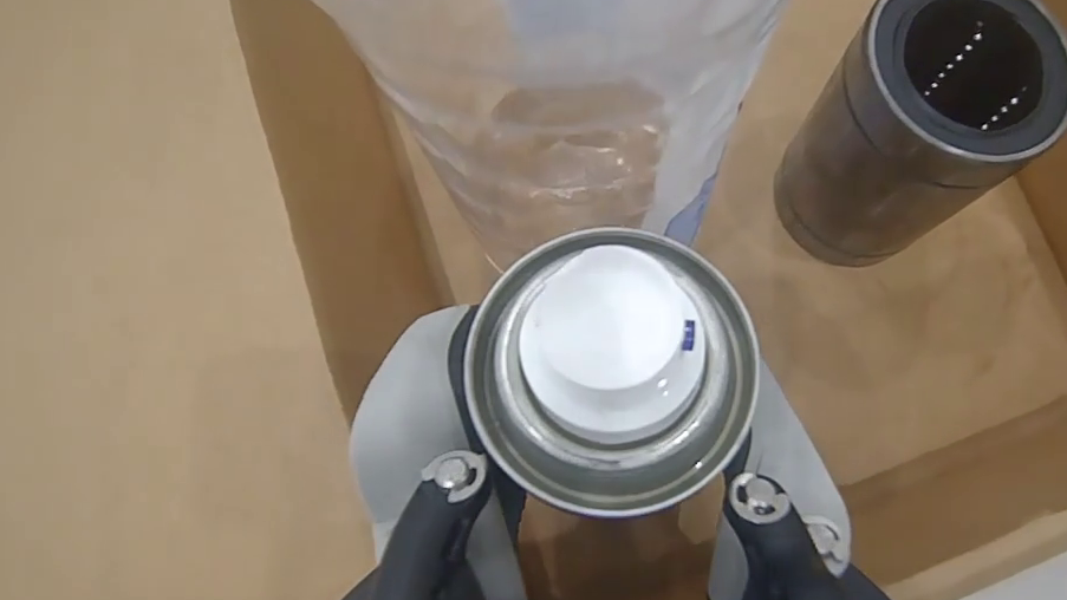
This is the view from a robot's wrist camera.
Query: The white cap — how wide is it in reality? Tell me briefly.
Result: Somewhere near 1.1 inches.
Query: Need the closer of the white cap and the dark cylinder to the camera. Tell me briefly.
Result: Pretty sure it's the white cap.
